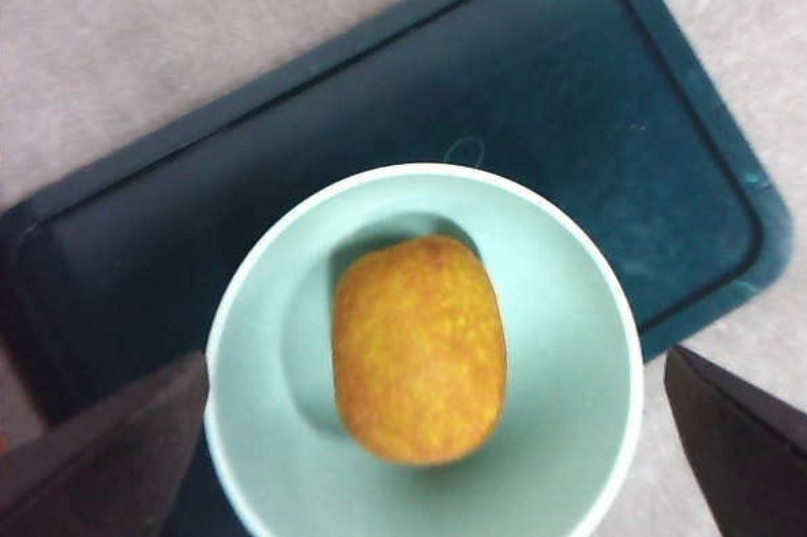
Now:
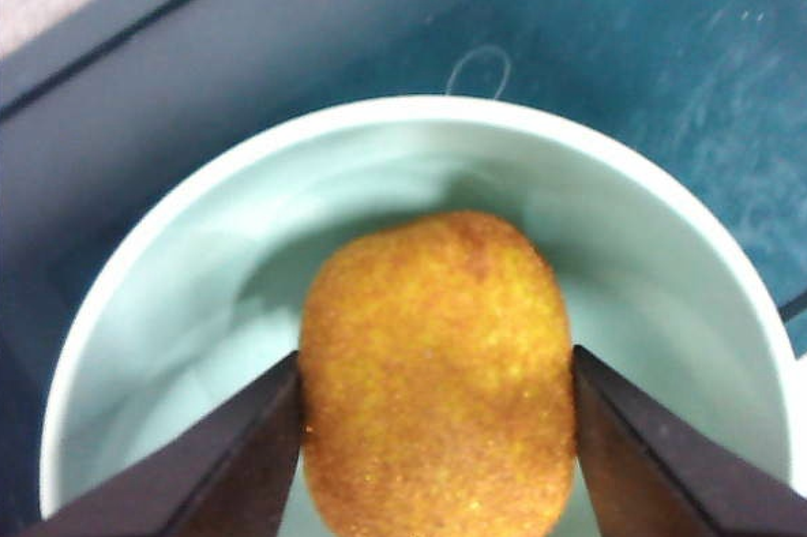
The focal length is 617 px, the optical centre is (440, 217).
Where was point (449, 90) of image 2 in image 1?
[445, 160]
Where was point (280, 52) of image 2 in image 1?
[338, 134]
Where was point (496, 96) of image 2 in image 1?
[475, 168]
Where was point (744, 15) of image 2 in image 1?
[632, 126]
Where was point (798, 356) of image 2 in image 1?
[671, 348]
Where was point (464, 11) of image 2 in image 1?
[456, 115]
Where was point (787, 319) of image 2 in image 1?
[662, 321]
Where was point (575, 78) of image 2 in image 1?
[526, 159]
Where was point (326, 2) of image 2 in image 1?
[370, 104]
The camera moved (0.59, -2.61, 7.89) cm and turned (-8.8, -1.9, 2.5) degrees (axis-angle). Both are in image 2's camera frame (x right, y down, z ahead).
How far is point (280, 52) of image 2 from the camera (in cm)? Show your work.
Same point in image 1: (338, 134)
Lens distortion: small
With the camera's turn undone = (338, 134) rotated by (8.8, 1.9, -2.5) degrees = (350, 40)
Disparity in x = 350 − 280 = 70 px
Pixels from centre = 350 − 440 = -90 px
Depth = (focal length × move right − pixels from centre × move ahead) / disparity = (617 × 0.59 − (-90) × 7.89) / 70 = (364.03 − (-710.1)) / 70 = 1074.13 / 70 = 15.3 cm
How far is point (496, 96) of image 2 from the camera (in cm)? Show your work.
Same point in image 1: (475, 168)
Lens distortion: small
With the camera's turn undone = (475, 168) rotated by (8.8, 1.9, -2.5) degrees = (492, 68)
Disparity in y = 68 − 96 = -28 px
Pixels from centre = 68 − 217 = -149 px
Depth = (focal length × move down − pixels from centre × move ahead) / disparity = (617 × (-2.61) − (-149) × 7.89) / (-28) = (-1610.37 − (-1175.61)) / (-28) = -434.76 / (-28) = 15.5 cm
